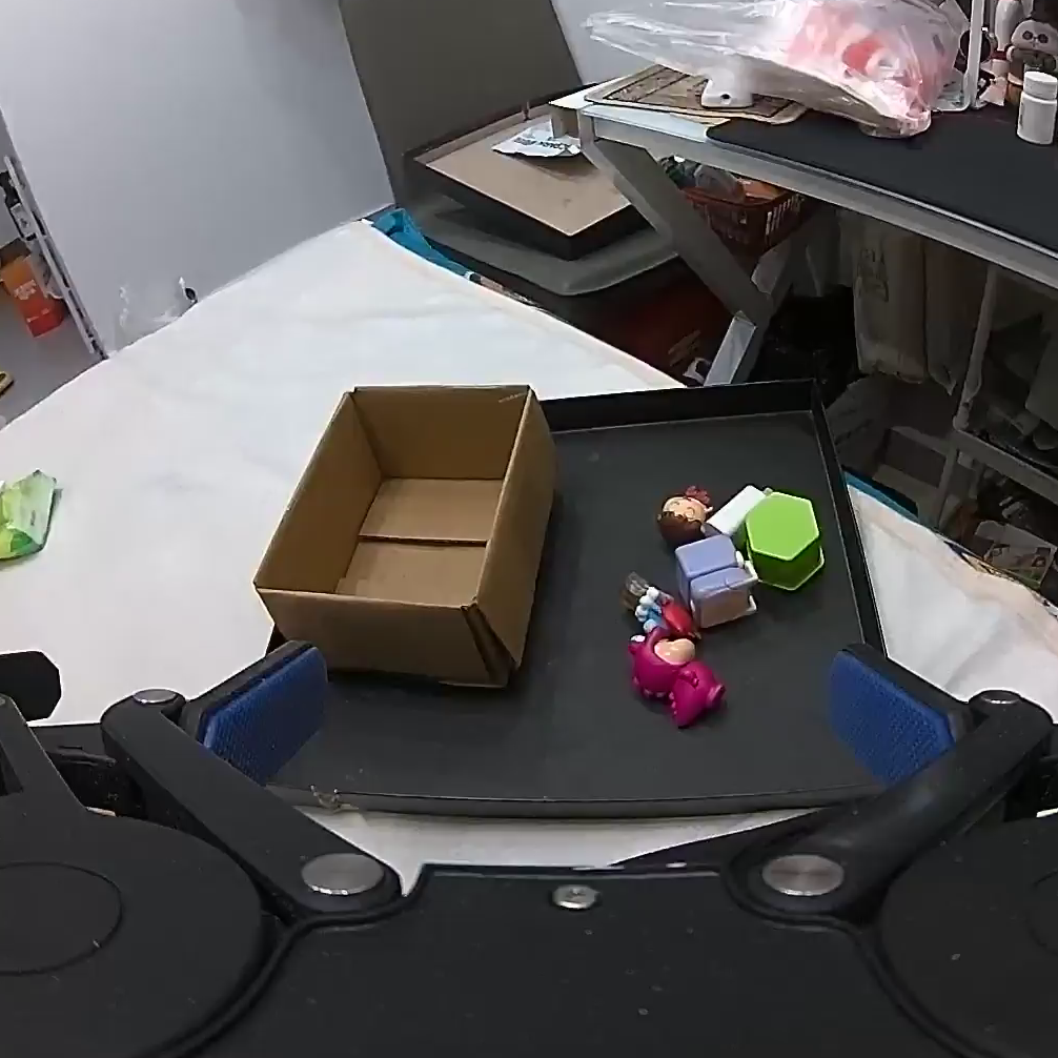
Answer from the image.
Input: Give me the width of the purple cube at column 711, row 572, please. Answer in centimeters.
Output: 4.6 centimeters
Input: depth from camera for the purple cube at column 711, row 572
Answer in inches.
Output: 19.3 inches
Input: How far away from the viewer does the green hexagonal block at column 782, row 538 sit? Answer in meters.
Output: 0.490 meters
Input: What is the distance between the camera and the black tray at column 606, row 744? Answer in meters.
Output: 0.457 meters
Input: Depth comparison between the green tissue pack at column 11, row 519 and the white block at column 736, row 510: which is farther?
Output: The green tissue pack
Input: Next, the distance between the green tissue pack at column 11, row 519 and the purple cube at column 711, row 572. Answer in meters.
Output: 0.671 meters
